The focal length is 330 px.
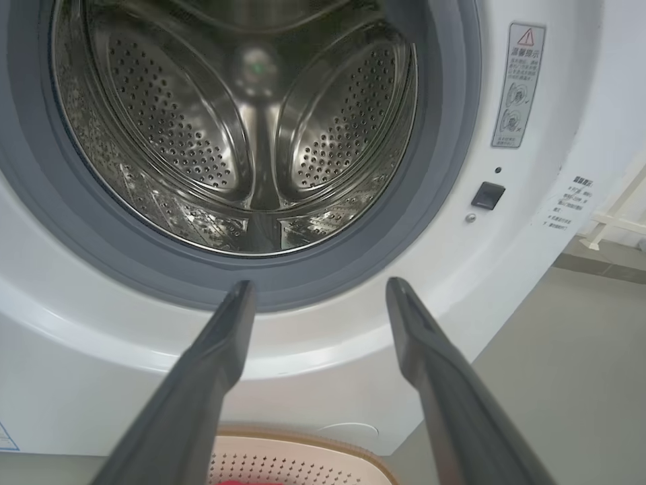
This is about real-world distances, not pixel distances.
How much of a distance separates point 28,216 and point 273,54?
356 mm

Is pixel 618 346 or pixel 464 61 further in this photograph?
pixel 618 346

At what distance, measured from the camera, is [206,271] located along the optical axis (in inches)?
12.48

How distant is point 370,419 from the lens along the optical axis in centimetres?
42.5

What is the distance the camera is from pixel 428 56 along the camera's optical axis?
219 mm

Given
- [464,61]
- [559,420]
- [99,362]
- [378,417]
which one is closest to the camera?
[464,61]

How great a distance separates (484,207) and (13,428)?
556mm

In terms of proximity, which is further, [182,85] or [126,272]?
[182,85]

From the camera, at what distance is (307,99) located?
0.486 meters

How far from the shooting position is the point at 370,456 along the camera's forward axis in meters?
0.387

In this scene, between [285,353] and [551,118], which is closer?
[551,118]

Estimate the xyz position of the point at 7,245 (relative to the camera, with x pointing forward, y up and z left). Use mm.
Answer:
(241, -3, 243)

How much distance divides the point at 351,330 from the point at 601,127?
0.273 metres

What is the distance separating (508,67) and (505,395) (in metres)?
0.710

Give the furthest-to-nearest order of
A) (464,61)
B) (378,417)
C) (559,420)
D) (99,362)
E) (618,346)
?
1. (618,346)
2. (559,420)
3. (378,417)
4. (99,362)
5. (464,61)

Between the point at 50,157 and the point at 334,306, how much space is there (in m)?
0.263

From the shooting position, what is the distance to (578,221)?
28.0 cm

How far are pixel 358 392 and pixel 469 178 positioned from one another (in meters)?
0.267

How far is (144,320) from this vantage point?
0.306m

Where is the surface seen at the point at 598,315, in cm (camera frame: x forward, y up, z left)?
(107.6, -24.4, -91.6)

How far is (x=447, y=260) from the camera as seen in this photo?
1.014 feet

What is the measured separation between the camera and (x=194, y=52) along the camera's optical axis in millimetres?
442

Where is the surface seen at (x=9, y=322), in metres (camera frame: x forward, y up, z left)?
(0.264, -0.068, 0.264)
